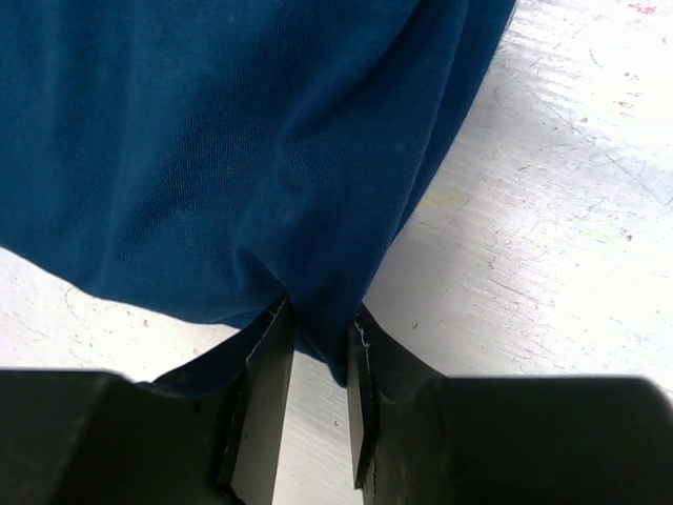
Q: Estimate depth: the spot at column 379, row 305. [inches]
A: about 5.8 inches
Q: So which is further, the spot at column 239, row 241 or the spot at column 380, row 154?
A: the spot at column 239, row 241
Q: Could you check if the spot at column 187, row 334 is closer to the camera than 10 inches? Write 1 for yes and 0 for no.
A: 1
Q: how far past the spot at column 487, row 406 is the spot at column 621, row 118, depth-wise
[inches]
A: about 2.9 inches
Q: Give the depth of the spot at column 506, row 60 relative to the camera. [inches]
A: about 4.3 inches
